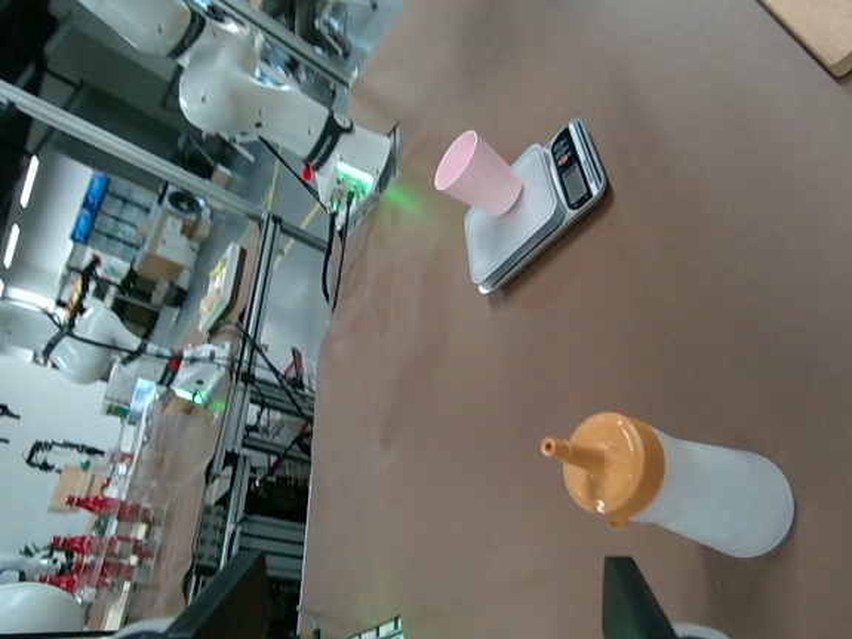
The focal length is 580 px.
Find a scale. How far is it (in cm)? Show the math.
Position in the image: (565, 178)
Endpoints: (468, 259), (594, 149)
Apparent span = sqrt((594 - 468)^2 + (259 - 149)^2) = 167 px
True span ≈ 19.9 cm
Distance = focal length * true span / apparent span = 580 * 19.9 / 167 = 69.1 cm
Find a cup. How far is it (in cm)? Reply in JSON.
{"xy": [471, 174], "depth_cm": 63.6}
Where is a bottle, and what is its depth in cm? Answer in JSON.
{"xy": [722, 497], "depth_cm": 32.6}
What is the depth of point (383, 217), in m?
1.12
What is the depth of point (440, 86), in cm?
112.2
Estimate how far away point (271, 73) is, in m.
1.12
